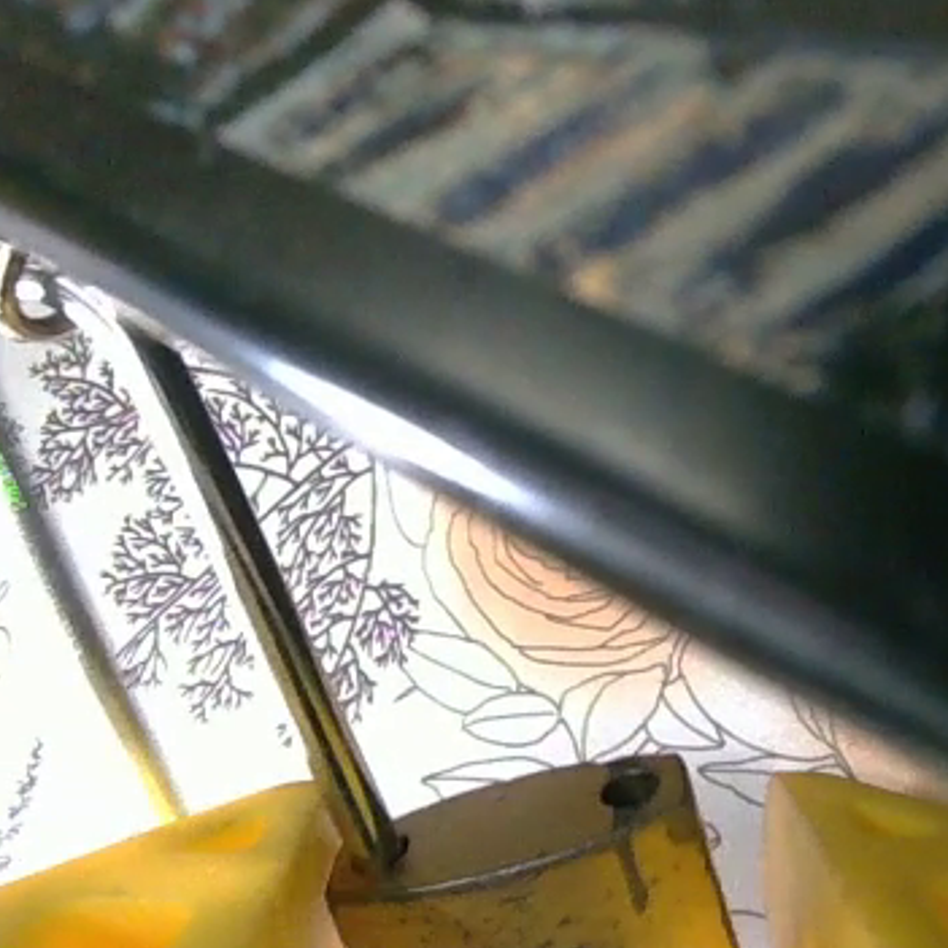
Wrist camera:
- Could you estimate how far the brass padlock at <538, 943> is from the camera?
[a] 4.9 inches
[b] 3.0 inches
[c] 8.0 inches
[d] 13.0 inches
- b
